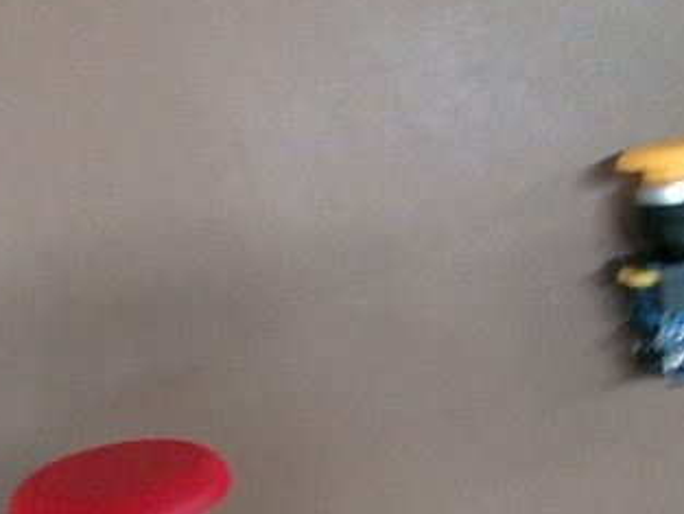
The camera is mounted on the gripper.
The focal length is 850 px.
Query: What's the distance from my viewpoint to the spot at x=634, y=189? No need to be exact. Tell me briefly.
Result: I'd say 310 mm.
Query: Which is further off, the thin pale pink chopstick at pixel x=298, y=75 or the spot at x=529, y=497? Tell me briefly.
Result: This photo doesn't show any thin pale pink chopstick.
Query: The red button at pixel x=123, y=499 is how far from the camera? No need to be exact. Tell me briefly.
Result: Approximately 130 mm.
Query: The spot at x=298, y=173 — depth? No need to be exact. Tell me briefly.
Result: That's 301 mm.
